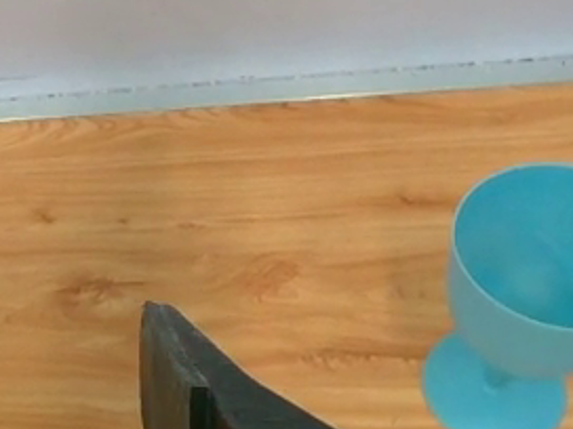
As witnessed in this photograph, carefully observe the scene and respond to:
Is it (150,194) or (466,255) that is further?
(150,194)

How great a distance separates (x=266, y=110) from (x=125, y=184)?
4.54 inches

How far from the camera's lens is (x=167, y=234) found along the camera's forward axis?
2.022 feet

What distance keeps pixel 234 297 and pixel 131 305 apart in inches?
2.61

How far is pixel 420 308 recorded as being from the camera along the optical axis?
1.929 feet

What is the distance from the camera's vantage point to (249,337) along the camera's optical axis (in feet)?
1.890

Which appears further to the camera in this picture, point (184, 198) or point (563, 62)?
point (563, 62)

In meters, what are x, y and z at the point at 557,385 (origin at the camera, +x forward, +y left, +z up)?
(0.559, -0.144, -0.095)

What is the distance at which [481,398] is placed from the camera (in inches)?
21.76

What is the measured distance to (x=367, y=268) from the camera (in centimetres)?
60.4

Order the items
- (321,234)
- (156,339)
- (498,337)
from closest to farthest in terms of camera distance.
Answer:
(156,339) → (498,337) → (321,234)

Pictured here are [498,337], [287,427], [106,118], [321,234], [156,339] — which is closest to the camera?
[287,427]

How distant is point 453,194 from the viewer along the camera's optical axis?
63.1 cm

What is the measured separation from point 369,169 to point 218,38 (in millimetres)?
144

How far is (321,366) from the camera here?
1.860 feet

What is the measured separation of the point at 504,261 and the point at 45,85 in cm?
37.9

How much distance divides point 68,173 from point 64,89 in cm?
8.6

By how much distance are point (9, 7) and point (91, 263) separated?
19.5cm

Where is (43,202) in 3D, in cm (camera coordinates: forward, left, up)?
(63.0, 17.2, 0.8)

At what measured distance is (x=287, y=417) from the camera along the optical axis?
0.099m

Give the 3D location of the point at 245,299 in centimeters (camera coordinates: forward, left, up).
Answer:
(59.1, 2.8, -5.4)

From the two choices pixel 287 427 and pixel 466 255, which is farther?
pixel 466 255

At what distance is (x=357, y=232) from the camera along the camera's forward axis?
2.025 feet
